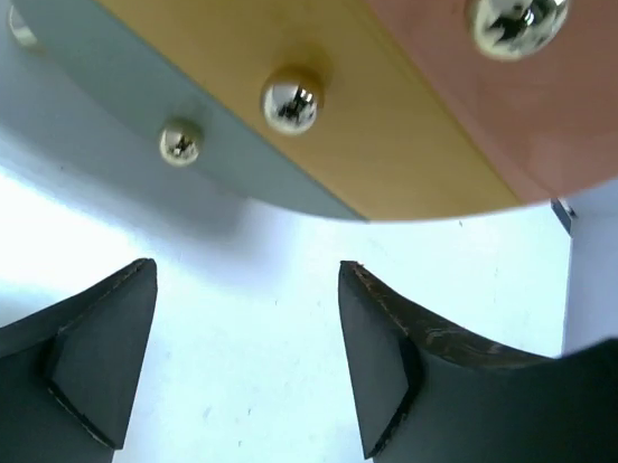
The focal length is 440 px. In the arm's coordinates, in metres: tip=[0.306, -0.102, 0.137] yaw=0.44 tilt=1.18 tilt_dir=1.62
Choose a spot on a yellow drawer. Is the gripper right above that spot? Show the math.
Yellow drawer: pixel (236, 15)
Where the gripper would land: (96, 272)
Gap right in the picture ≈ -0.019 m (measured parallel to the ground, though from here the point appears right of the landing spot)
Gap up in the picture ≈ 0.077 m
Picture right, in the arm's axes = (cos(yaw), sin(yaw)) = (cos(0.44), sin(0.44)) = (0.905, 0.426)
Picture up, in the arm's axes = (-sin(yaw), cos(yaw)) = (-0.426, 0.905)
Move = gap right × picture right + gap up × picture up = -0.019 × (0.905, 0.426) + 0.077 × (-0.426, 0.905) = (-0.050, 0.062) m
Goal = tip + move = (0.306, -0.102) + (-0.050, 0.062) = (0.256, -0.040) m
Distance to move = √((-0.050)² + 0.062²) = 0.080 m
Lined up (within 0.02 m)? 0.080 ≥ 0.02, so no
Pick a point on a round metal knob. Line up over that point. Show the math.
Round metal knob: pixel (181, 138)
Where the gripper would land: (96, 272)
Gap right in the picture ≈ 0.010 m
Gap up in the picture ≈ 0.063 m
Picture right, in the arm's axes = (cos(yaw), sin(yaw)) = (cos(0.44), sin(0.44)) = (0.905, 0.426)
Picture up, in the arm's axes = (-sin(yaw), cos(yaw)) = (-0.426, 0.905)
Move = gap right × picture right + gap up × picture up = 0.010 × (0.905, 0.426) + 0.063 × (-0.426, 0.905) = (-0.018, 0.061) m
Goal = tip + move = (0.306, -0.102) + (-0.018, 0.061) = (0.288, -0.041) m
Distance to move = √((-0.018)² + 0.061²) = 0.064 m
Lined up already (within 0.02 m)? 0.064 ≥ 0.02, so no
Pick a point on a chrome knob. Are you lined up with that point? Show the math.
Chrome knob: pixel (517, 11)
Where the gripper would land: (96, 272)
Gap right in the picture ≈ 0.005 m
Gap up in the picture ≈ 0.056 m
Picture right, in the arm's axes = (cos(yaw), sin(yaw)) = (cos(0.44), sin(0.44)) = (0.905, 0.426)
Picture up, in the arm's axes = (-sin(yaw), cos(yaw)) = (-0.426, 0.905)
Move = gap right × picture right + gap up × picture up = 0.005 × (0.905, 0.426) + 0.056 × (-0.426, 0.905) = (-0.019, 0.053) m
Goal = tip + move = (0.306, -0.102) + (-0.019, 0.053) = (0.287, -0.049) m
Distance to move = √((-0.019)² + 0.053²) = 0.056 m
Lined up (within 0.02 m)? 0.056 ≥ 0.02, so no
